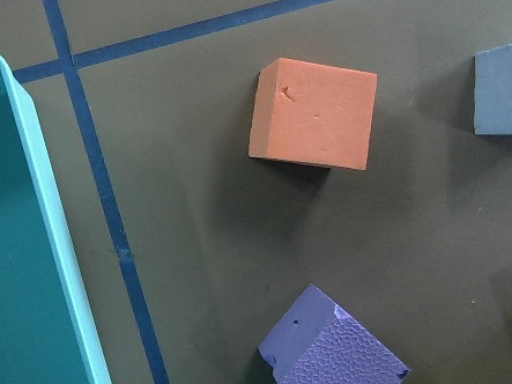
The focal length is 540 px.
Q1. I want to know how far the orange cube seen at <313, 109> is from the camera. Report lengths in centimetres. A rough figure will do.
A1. approximately 33 cm

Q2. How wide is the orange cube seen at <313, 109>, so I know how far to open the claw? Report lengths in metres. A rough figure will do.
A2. approximately 0.08 m

